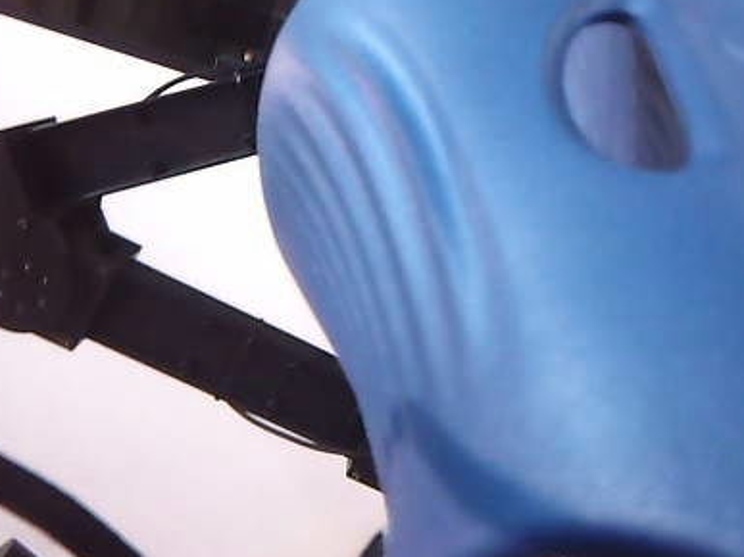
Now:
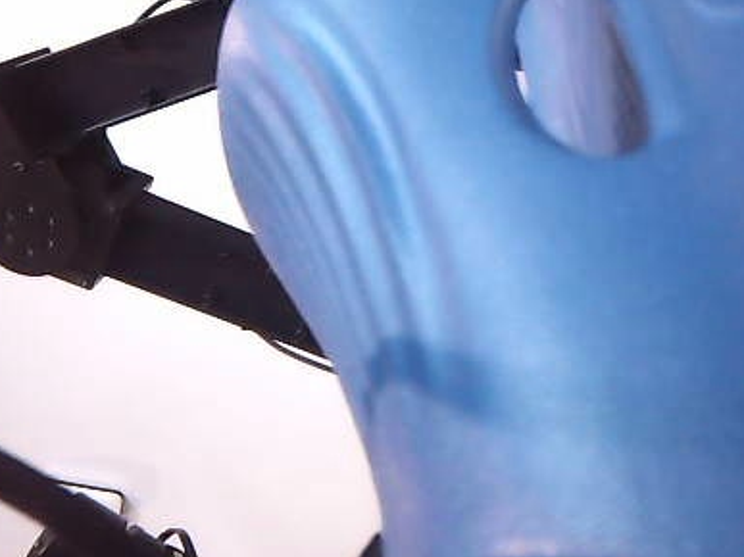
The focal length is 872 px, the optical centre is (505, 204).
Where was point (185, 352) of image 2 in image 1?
[117, 417]
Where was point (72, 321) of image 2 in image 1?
[1, 376]
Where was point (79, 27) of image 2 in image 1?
[57, 83]
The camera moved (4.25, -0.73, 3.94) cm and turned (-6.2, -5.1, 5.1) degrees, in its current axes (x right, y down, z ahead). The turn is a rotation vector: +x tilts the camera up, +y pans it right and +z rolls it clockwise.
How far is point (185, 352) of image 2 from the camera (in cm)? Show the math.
Same point in image 1: (117, 417)
Lens distortion: small
Corrected for the turn = (117, 417) rotated by (6.2, 5.1, -5.1) degrees = (229, 342)
Disparity in x = 229 - 185 = 44 px
Pixels from centre = 229 - 505 = -276 px
Depth = (focal length × move right - pixels from centre × move ahead) / disparity = (872 × 4.25 - (-276) × 3.94) / 44 = (3706 - (-1087.44)) / 44 = 4793.44 / 44 = 108.9 cm
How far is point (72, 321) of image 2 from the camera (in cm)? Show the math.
Same point in image 1: (1, 376)
Lens distortion: small
Corrected for the turn = (1, 376) rotated by (6.2, 5.1, -5.1) degrees = (119, 312)
Disparity in x = 119 - 72 = 47 px
Pixels from centre = 119 - 505 = -386 px
Depth = (focal length × move right - pixels from centre × move ahead) / disparity = (872 × 4.25 - (-386) × 3.94) / 47 = (3706 - (-1520.84)) / 47 = 5226.84 / 47 = 111.2 cm
